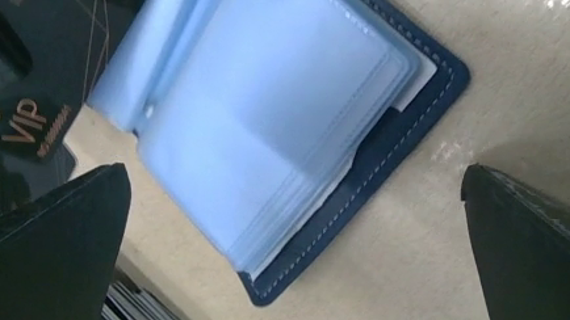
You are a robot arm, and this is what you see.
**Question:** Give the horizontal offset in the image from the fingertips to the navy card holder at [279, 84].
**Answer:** left 0.5 cm

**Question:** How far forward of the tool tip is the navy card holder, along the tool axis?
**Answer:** 3.1 cm

